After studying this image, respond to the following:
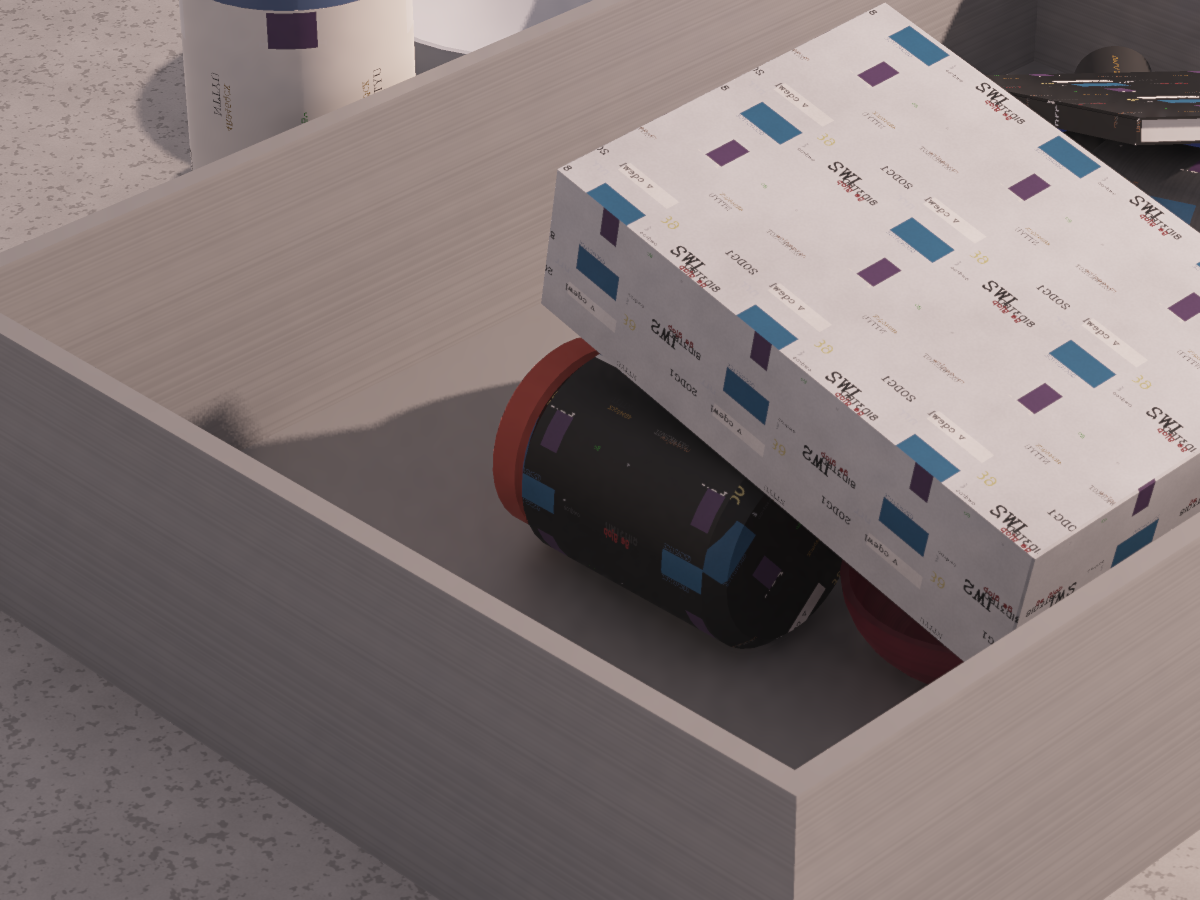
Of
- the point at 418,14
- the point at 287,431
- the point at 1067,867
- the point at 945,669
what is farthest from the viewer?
the point at 418,14

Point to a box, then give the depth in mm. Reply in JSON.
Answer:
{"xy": [901, 319], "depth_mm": 1142}

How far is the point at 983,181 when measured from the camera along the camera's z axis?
1194mm

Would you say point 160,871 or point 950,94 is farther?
point 950,94

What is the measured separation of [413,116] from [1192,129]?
11.32 inches

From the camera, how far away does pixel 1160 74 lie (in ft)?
4.77

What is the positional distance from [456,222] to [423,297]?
32mm

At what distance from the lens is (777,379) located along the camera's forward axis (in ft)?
3.72

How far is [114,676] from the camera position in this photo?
1206 millimetres

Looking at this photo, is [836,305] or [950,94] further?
[950,94]

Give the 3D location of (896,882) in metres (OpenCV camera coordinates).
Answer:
(0.084, 0.123, 1.013)

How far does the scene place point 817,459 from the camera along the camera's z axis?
1.14 m

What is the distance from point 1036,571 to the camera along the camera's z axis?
1.08 m

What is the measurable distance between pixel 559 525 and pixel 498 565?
0.154ft

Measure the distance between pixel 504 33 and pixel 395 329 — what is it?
28.5 centimetres

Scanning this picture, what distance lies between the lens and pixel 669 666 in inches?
47.65

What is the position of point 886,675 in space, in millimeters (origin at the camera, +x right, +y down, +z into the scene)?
(97, 76, 1205)

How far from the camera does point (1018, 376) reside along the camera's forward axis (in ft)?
3.70
